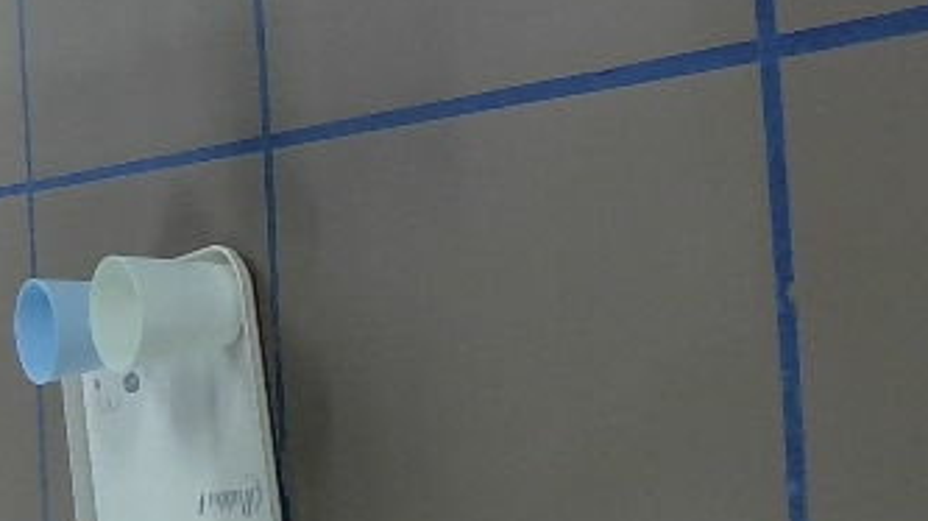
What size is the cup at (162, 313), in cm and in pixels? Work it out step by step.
Real span ≈ 10.2 cm
Edge pixels: (90, 313), (241, 313)
Span in the image = 241 - 90 = 151 px
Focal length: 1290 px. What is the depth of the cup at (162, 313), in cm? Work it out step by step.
Distance from the camera = focal length × real span / span in the image = 1290 × 10.2 / 151 = 87.1 cm
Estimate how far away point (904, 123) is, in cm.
49.6
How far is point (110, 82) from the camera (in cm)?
103.0
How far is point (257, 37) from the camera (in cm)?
85.7
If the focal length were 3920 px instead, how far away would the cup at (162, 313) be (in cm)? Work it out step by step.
Distance from the camera = focal length × real span / span in the image = 3920 × 10.2 / 151 = 264.8 cm
